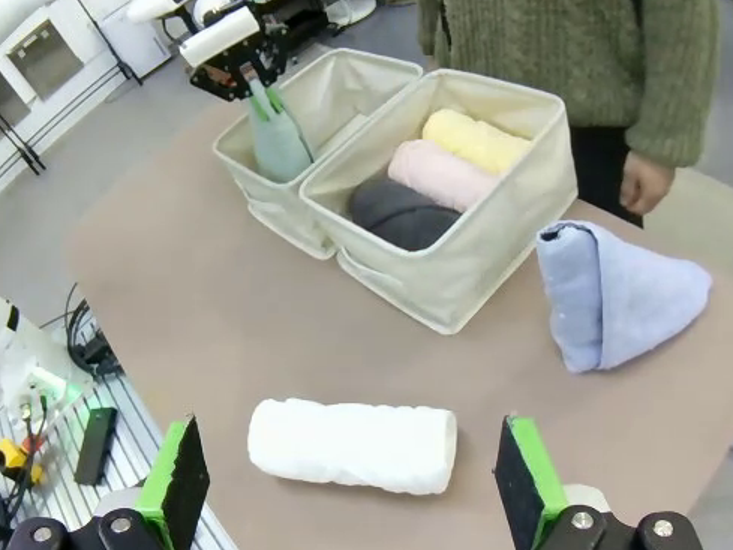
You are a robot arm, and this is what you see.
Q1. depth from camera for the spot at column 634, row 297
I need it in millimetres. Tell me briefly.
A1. 466 millimetres or so.

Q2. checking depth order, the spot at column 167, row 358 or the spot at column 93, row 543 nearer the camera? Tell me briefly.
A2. The nearer one is the spot at column 93, row 543.

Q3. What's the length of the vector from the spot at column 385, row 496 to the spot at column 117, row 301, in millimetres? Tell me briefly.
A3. Straight line: 584 millimetres.

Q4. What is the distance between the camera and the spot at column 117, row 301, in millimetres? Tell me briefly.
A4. It's about 859 millimetres away.

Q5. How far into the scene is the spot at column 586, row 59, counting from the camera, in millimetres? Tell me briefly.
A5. 621 millimetres or so.

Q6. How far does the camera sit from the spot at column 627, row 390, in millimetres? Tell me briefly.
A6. That's 509 millimetres.

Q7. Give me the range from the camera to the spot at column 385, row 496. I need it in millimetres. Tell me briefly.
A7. 528 millimetres, roughly.

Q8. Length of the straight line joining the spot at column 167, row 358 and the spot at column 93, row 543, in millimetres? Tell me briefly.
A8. About 697 millimetres, straight-line.

